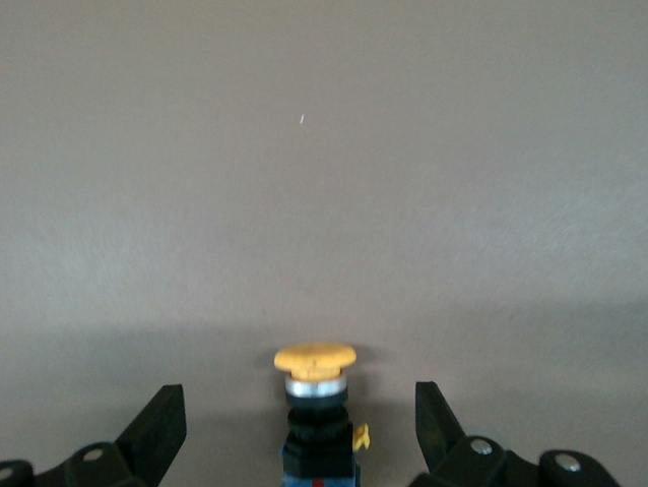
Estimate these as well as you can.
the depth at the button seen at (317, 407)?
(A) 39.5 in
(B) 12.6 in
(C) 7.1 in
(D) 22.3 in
C

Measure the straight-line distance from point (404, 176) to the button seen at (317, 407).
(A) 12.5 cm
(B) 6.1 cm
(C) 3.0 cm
A

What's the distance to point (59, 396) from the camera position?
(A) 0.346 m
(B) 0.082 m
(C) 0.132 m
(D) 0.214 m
D

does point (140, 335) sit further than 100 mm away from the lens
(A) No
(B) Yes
B

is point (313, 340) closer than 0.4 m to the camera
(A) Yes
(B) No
A

